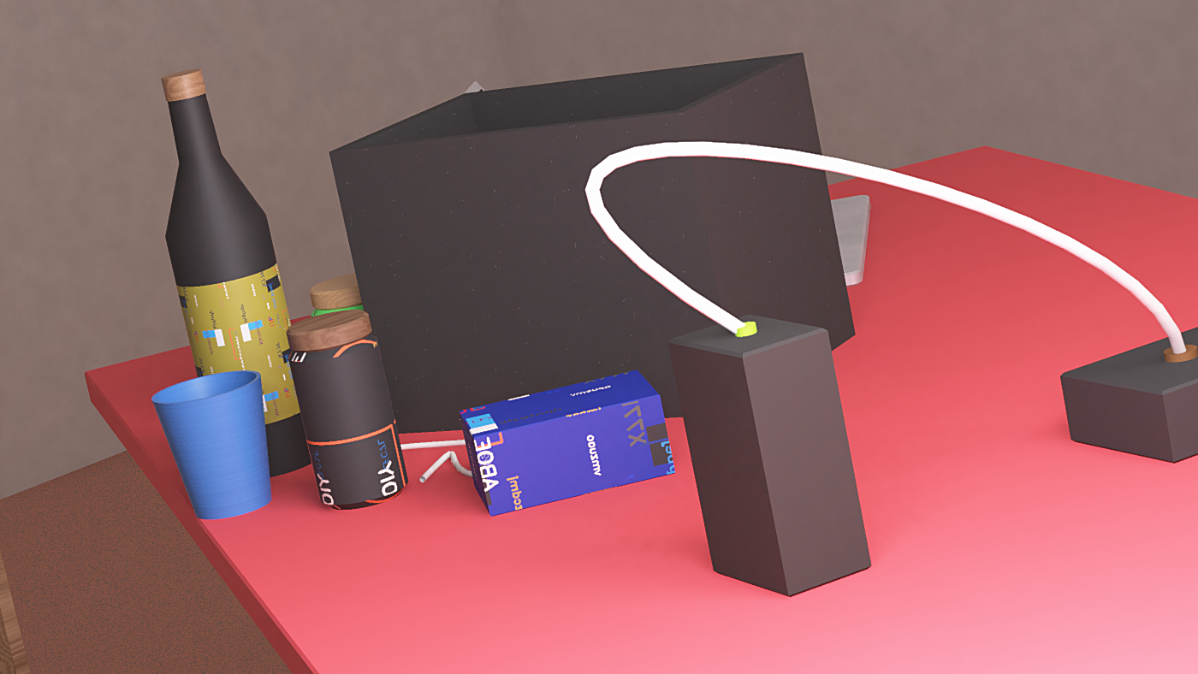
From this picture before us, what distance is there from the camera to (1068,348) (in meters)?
2.30

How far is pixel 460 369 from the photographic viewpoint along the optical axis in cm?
240.7

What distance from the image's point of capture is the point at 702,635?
182.8 cm

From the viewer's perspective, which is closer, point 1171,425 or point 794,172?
point 1171,425

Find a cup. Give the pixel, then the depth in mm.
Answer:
[218,441], 2285 mm

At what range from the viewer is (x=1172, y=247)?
2.55 meters

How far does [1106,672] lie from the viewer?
1.64m

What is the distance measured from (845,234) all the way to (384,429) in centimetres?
66.5

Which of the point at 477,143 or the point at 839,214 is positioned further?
the point at 839,214

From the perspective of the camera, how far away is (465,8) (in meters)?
6.98

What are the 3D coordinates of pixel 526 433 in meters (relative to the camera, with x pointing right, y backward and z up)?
(-0.048, -2.159, -0.064)

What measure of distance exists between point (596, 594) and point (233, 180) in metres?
0.57

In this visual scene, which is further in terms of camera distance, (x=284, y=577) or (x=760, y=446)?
(x=284, y=577)

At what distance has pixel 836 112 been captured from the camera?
643.9 centimetres

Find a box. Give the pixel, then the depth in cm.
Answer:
(566, 442), 216.4 cm

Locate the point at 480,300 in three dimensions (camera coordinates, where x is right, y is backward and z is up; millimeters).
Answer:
(-87, -2381, 27)

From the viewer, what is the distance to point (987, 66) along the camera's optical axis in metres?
6.13

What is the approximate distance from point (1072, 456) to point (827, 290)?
43.4 cm

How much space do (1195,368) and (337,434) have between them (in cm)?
59.9
